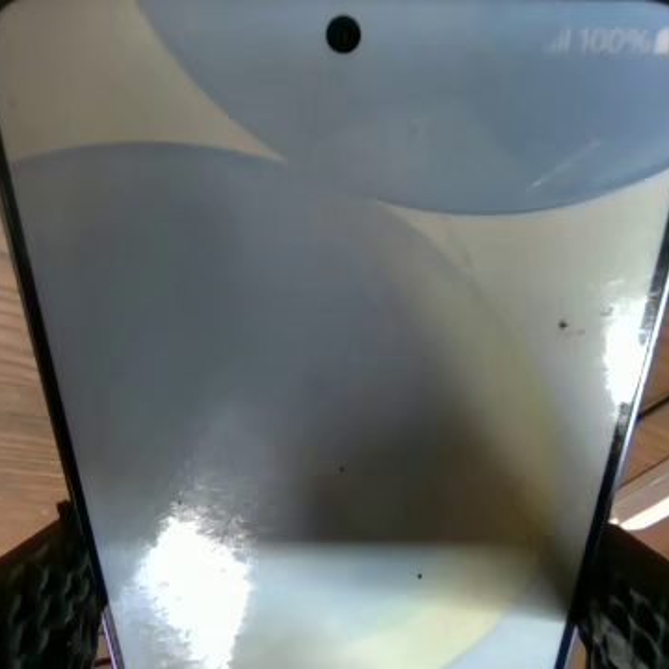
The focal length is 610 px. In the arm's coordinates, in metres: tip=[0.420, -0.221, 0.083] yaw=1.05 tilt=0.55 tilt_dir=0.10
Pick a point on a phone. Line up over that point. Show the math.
Phone: pixel (339, 279)
Going straight down, the gripper lands at: (343, 549)
Error right in the image: about 0.005 m
Error up in the image: about 0.046 m
Image right, in the arm's axes = (cos(yaw), sin(yaw)) = (cos(1.05), sin(1.05)) = (0.498, 0.867)
Image up, in the arm's axes = (-sin(yaw), cos(yaw)) = (-0.867, 0.498)
Move = error right * image right + error up * image up = 0.005 * (0.498, 0.867) + 0.046 * (-0.867, 0.498) = (-0.037, 0.027) m
Goal = tip + move = (0.420, -0.221) + (-0.037, 0.027) = (0.383, -0.194) m
Distance to move = sqrt((-0.037)^2 + 0.027^2) = 0.046 m
Already lined up (within 0.02 m)? 0.046 >= 0.02, so no
